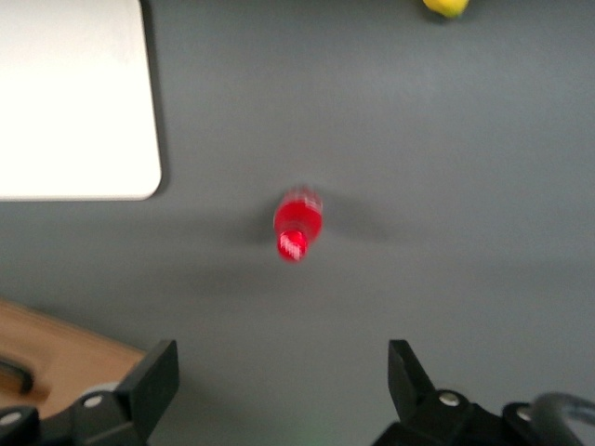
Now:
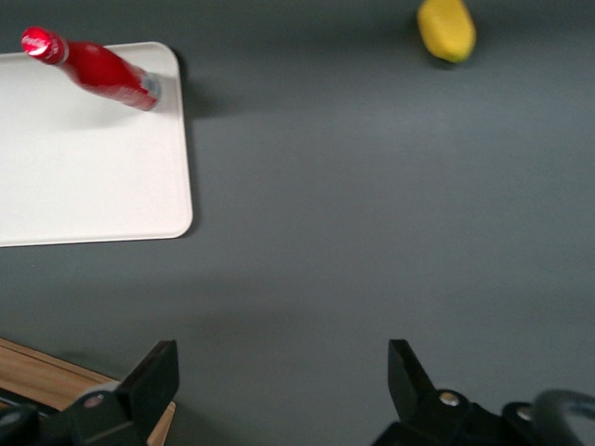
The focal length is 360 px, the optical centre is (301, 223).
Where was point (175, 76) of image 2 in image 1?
[138, 22]
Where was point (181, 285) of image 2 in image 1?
[153, 245]
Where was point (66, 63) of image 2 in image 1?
out of view
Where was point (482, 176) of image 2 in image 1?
[466, 145]
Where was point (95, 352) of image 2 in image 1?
[70, 306]
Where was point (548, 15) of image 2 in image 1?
out of view
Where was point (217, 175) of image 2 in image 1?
[187, 132]
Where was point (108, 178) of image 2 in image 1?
[71, 132]
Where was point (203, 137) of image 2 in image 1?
[171, 90]
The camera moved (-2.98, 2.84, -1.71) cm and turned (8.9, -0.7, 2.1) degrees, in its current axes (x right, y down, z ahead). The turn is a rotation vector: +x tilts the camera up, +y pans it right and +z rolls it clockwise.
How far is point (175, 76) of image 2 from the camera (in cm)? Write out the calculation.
In image 1: (138, 22)
Lens distortion: small
With the camera's turn undone = (138, 22) rotated by (-8.9, 0.7, -2.1) degrees = (148, 96)
Shift in x = 148 − 175 = -27 px
Pixels from centre = 148 − 301 = -153 px
Depth = (focal length × move right − pixels from centre × move ahead) ÷ shift = (360 × (-2.98) − (-153) × (-1.71)) ÷ (-27) = (-1072.8 − 261.63) ÷ (-27) = -1334.43 ÷ (-27) = 49.4 cm
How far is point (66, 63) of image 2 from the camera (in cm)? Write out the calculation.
In image 1: out of view, so can't triangulate
Depth ≈ 33.9 cm
